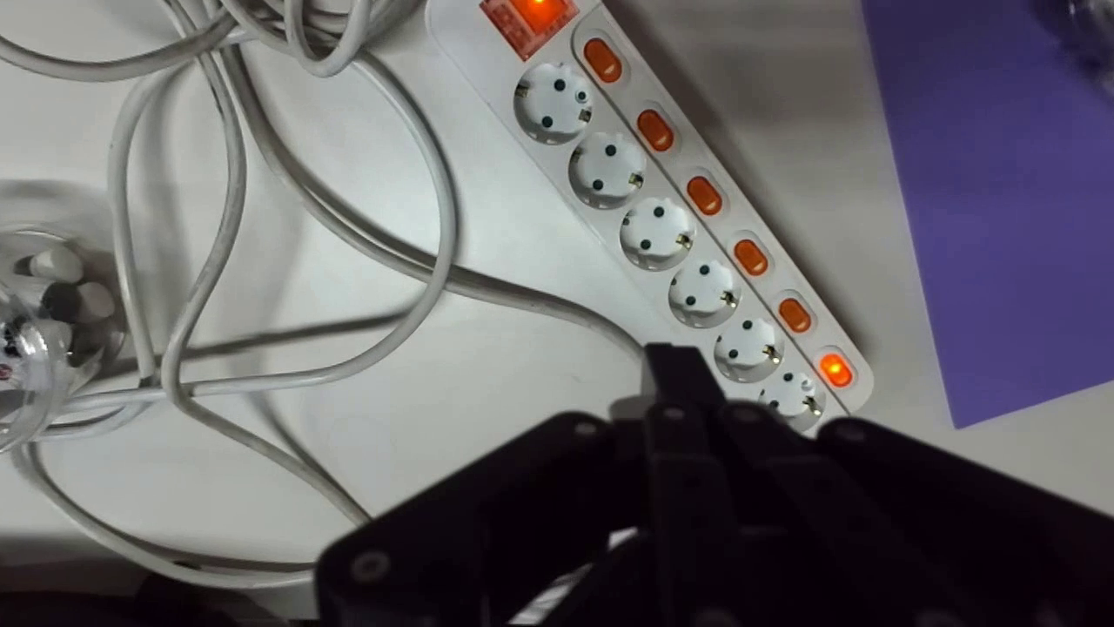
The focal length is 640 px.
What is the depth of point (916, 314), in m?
0.385
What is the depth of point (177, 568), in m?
0.429
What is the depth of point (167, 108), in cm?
34.7
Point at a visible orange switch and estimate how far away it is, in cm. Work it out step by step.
Pixel: (601, 57)
Edge pixels: (589, 41), (617, 79)
Span in pixels = sqrt((617 - 589)**2 + (79 - 41)**2) = 47 px
Physical span ~ 2.2 cm
Distance from the camera = focal length * physical span / span in pixels = 640 * 2.2 / 47 = 30.0 cm
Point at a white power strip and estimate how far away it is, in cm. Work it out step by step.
Pixel: (543, 53)
Edge pixels: (599, 237), (712, 154)
Span in pixels = sqrt((712 - 599)**2 + (237 - 154)**2) = 140 px
Physical span ~ 7.1 cm
Distance from the camera = focal length * physical span / span in pixels = 640 * 7.1 / 140 = 32.5 cm
